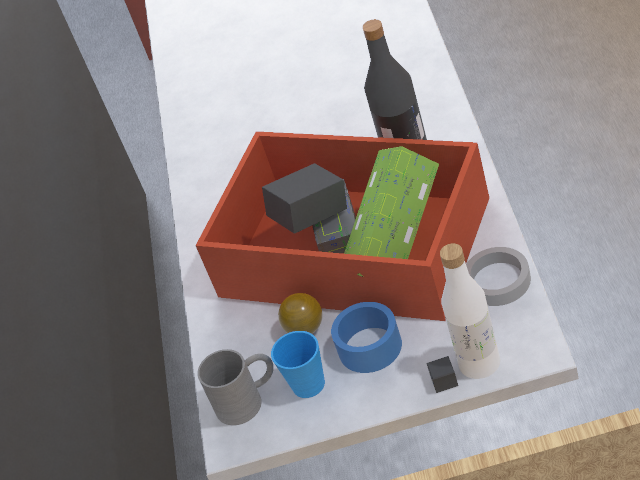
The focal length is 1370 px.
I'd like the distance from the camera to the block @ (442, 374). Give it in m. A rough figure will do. Approx. 1.9 metres.
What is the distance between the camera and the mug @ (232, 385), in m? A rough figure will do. Approx. 1.9 metres.
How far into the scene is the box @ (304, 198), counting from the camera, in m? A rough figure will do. Approx. 2.1 metres.
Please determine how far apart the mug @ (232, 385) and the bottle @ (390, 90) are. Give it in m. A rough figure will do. Approx. 0.5 metres.
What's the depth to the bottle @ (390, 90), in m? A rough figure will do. Approx. 2.1 metres.
